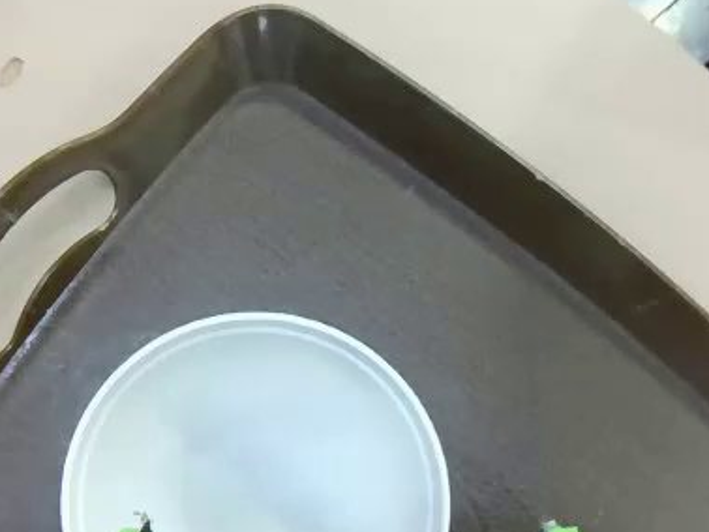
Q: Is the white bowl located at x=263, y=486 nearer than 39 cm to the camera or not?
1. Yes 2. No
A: 1
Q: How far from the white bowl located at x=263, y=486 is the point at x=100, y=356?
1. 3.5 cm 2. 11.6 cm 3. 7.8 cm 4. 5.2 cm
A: 3
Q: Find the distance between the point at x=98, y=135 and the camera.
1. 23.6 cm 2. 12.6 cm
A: 1
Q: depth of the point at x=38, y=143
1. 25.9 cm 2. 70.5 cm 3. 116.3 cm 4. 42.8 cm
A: 1
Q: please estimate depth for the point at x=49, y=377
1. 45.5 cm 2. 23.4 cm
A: 2
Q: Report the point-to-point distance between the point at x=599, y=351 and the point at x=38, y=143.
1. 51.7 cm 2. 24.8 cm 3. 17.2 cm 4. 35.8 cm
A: 2
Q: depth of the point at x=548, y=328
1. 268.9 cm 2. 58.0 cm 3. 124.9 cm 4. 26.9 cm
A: 4
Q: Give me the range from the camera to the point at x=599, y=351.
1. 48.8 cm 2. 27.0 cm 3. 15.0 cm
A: 2
